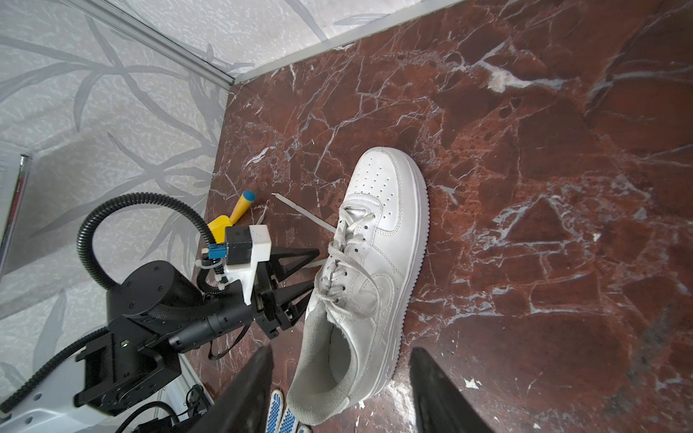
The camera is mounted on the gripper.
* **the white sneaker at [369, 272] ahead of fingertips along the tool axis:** 13.8 centimeters
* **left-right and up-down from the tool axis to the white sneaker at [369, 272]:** 3.5 centimeters right and 7.2 centimeters down
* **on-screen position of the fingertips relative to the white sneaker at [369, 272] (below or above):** below
